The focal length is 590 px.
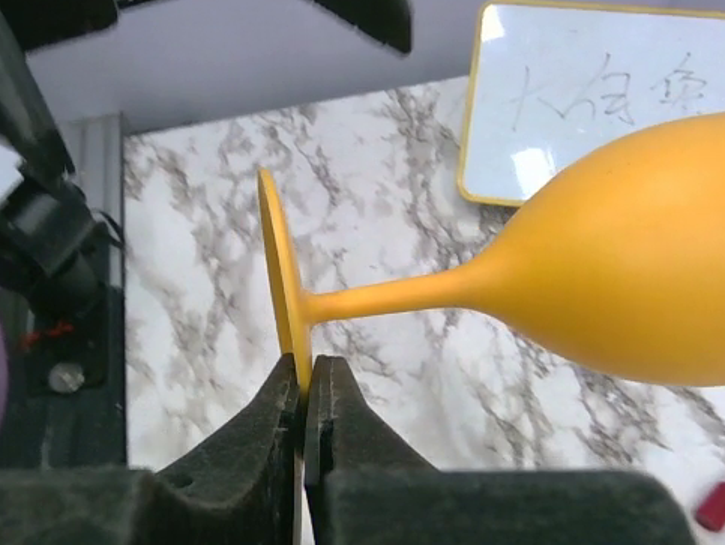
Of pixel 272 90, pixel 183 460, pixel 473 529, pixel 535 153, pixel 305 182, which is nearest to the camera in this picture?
pixel 473 529

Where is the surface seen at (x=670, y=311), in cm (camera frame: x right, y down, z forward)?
(7.2, 0.9, 14.0)

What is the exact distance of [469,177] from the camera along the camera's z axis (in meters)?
0.598

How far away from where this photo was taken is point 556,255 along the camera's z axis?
0.485 ft

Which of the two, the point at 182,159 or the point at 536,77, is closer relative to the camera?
the point at 536,77

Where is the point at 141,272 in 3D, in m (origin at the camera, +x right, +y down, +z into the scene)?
(-0.221, 0.000, 0.583)

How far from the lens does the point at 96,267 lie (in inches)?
22.48

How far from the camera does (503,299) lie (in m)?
0.156

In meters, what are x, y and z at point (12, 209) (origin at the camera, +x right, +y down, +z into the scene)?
(-0.267, -0.048, 0.439)

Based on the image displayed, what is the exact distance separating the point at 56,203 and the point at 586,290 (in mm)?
443

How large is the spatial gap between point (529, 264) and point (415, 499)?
12.6 cm

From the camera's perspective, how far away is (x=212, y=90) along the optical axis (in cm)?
74.8

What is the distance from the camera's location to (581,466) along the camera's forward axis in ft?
1.495

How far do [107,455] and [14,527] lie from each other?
1.601 ft

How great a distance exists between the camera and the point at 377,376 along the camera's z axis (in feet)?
1.664

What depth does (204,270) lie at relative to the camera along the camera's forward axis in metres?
0.583

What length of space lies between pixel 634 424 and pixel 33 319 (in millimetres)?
537

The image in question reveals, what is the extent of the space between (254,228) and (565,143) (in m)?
0.323

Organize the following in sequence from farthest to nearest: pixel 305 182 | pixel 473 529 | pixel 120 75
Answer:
pixel 120 75 → pixel 305 182 → pixel 473 529

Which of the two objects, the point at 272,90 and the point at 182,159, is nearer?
the point at 182,159

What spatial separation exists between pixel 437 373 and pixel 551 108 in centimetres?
29.0

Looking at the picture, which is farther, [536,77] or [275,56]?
[275,56]

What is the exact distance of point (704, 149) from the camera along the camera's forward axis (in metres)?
0.141
